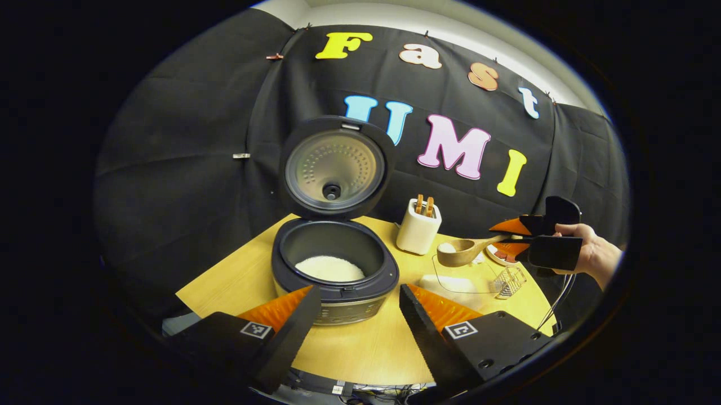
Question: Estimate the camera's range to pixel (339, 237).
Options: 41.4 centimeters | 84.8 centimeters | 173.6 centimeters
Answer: 41.4 centimeters

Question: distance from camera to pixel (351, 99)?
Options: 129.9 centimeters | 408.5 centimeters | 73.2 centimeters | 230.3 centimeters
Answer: 73.2 centimeters

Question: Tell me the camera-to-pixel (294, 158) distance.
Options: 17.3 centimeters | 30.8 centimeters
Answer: 30.8 centimeters

